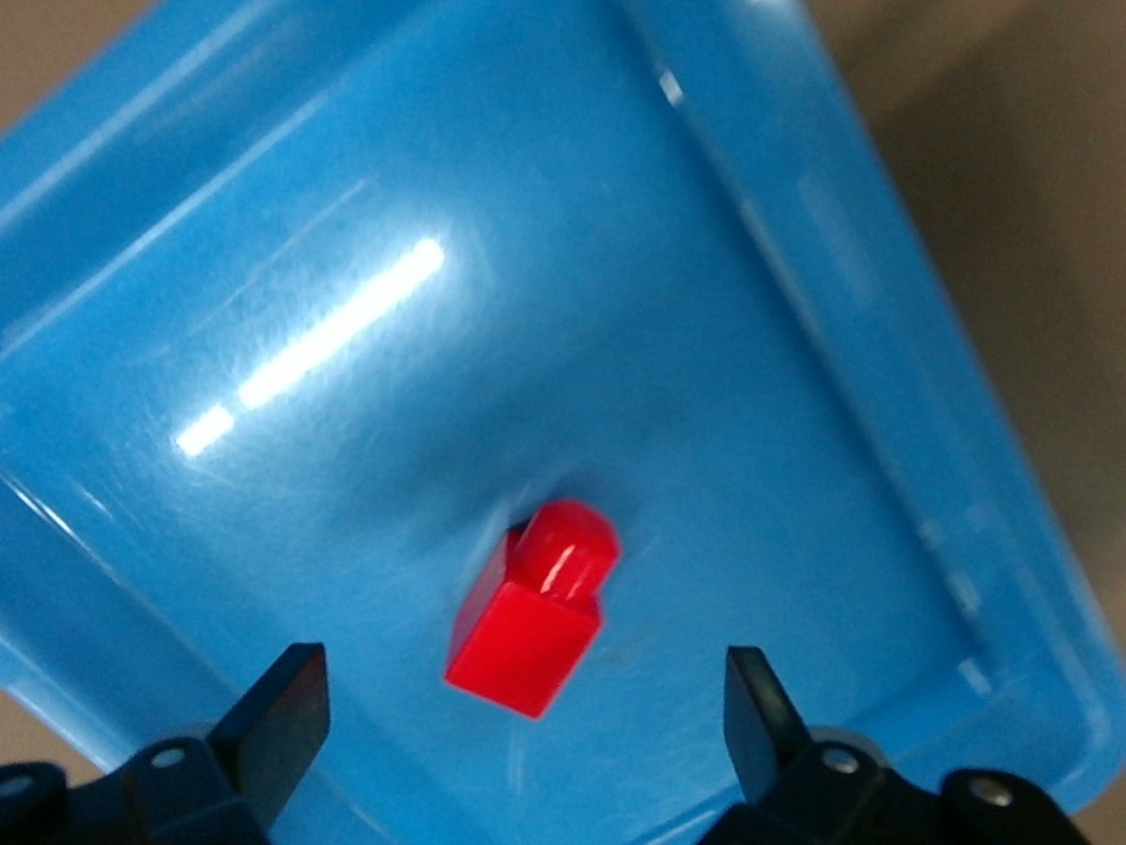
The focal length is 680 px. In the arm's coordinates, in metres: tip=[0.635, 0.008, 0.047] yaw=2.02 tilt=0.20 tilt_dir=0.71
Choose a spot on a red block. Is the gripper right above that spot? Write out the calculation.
Red block: pixel (528, 608)
Where the gripper would land: (526, 641)
Gap right in the image ≈ 0.002 m
Gap up in the image ≈ 0.010 m
Image right, in the arm's axes = (cos(yaw), sin(yaw)) = (cos(2.02), sin(2.02)) = (-0.434, 0.901)
Image up, in the arm's axes = (-sin(yaw), cos(yaw)) = (-0.901, -0.434)
Move = gap right × image right + gap up × image up = 0.002 × (-0.434, 0.901) + 0.010 × (-0.901, -0.434) = (-0.010, -0.003) m
Target = tip + move = (0.635, 0.008) + (-0.010, -0.003) = (0.625, 0.005) m
Length of the move = √((-0.010)² + (-0.003)²) = 0.010 m
Lined up (within 0.02 m)? 0.010 < 0.02, so yes
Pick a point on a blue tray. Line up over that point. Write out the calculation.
Blue tray: pixel (352, 264)
Where the gripper would land: (526, 641)
Gap right in the image ≈ -0.043 m
Gap up in the image ≈ 0.098 m
Image right, in the arm's axes = (cos(yaw), sin(yaw)) = (cos(2.02), sin(2.02)) = (-0.434, 0.901)
Image up, in the arm's axes = (-sin(yaw), cos(yaw)) = (-0.901, -0.434)
Move = gap right × image right + gap up × image up = -0.043 × (-0.434, 0.901) + 0.098 × (-0.901, -0.434) = (-0.070, -0.081) m
Target = tip + move = (0.635, 0.008) + (-0.070, -0.081) = (0.565, -0.073) m
Length of the move = √((-0.070)² + (-0.081)²) = 0.107 m
Lined up before the move (within 0.02 m)? 0.107 ≥ 0.02, so no
